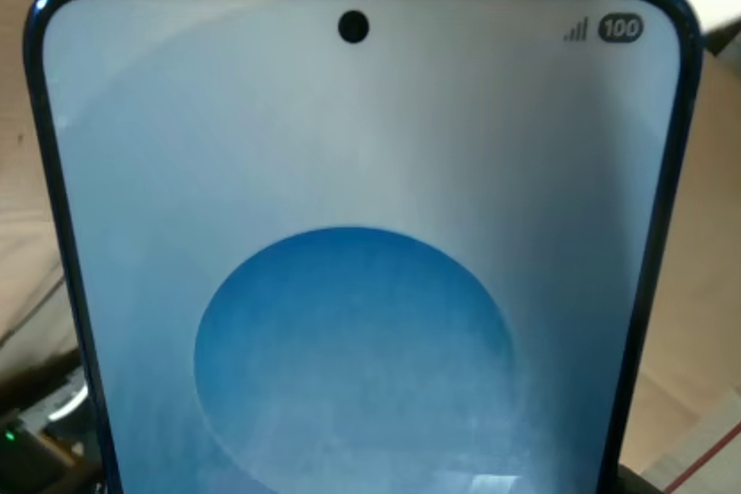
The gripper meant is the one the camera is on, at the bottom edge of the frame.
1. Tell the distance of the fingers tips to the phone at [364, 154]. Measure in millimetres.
Something like 56 millimetres.
